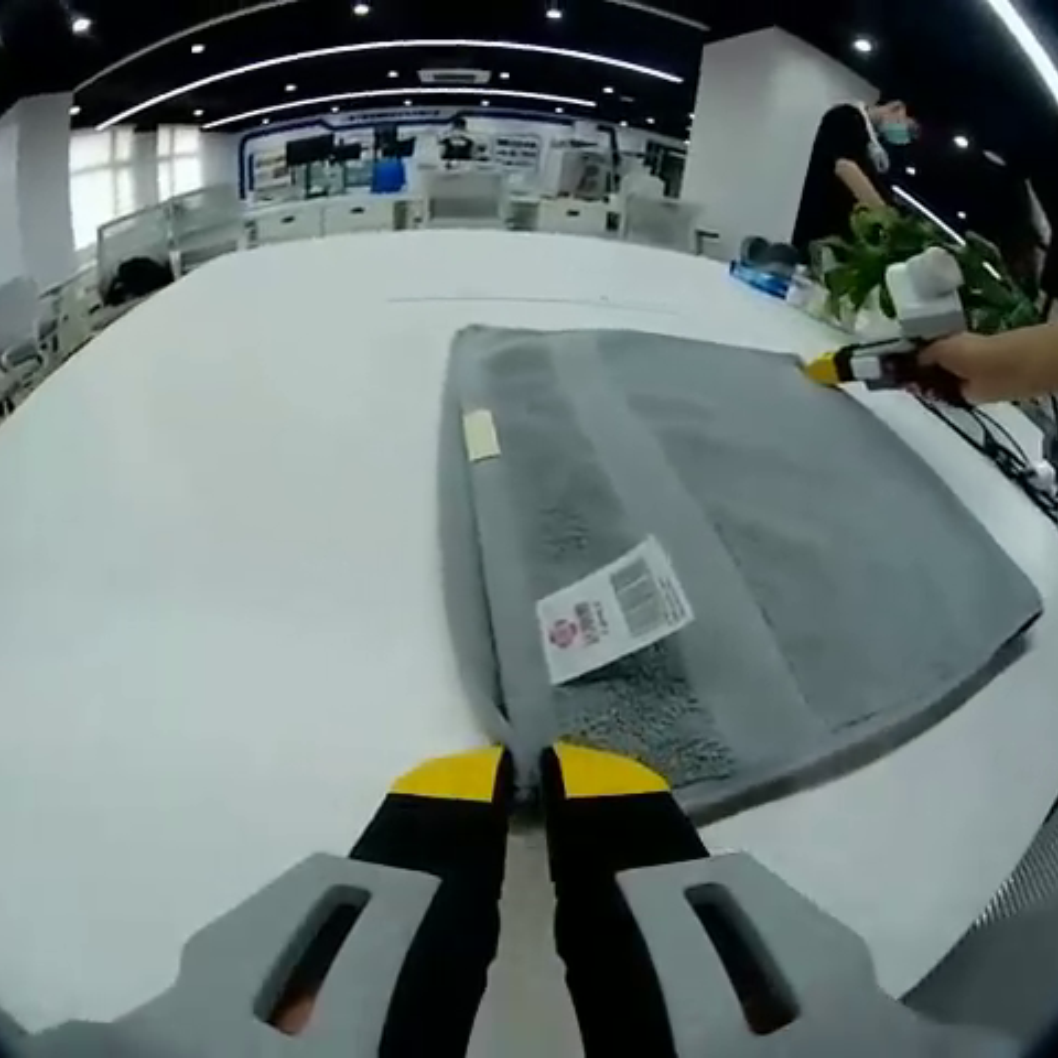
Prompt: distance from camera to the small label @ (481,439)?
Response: 22.8 cm

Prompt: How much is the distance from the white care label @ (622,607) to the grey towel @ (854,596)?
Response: 11.9 cm

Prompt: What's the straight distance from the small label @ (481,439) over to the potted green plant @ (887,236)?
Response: 76.4 cm

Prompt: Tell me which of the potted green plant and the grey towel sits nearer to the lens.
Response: the grey towel

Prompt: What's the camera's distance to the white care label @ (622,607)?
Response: 14.0 cm

